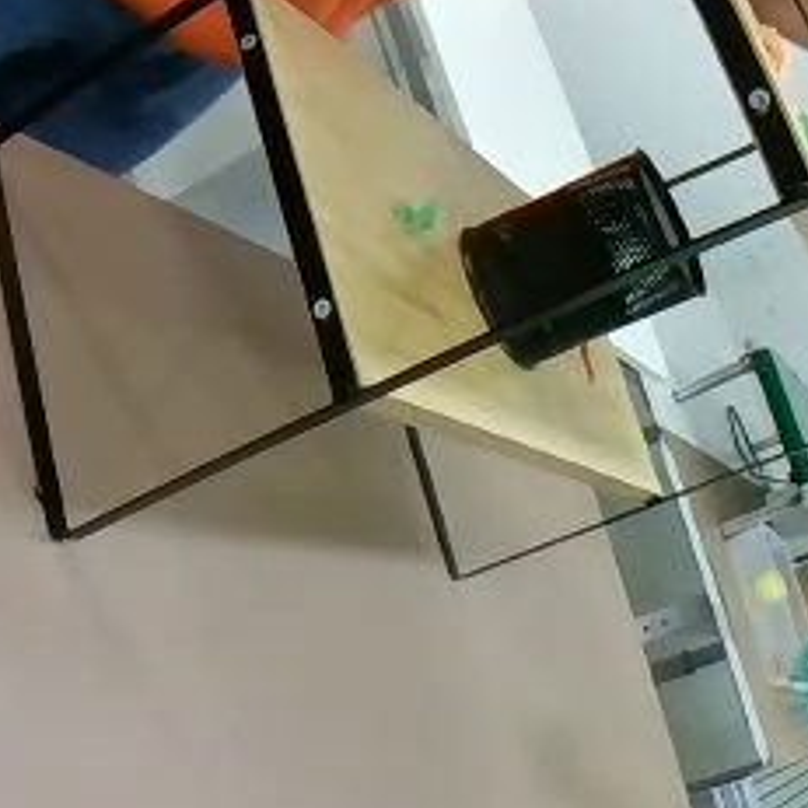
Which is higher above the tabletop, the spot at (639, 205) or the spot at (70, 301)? It's the spot at (639, 205).
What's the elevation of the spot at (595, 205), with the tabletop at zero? Its height is 22.8 cm.
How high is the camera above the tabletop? The camera is at 34.8 cm.
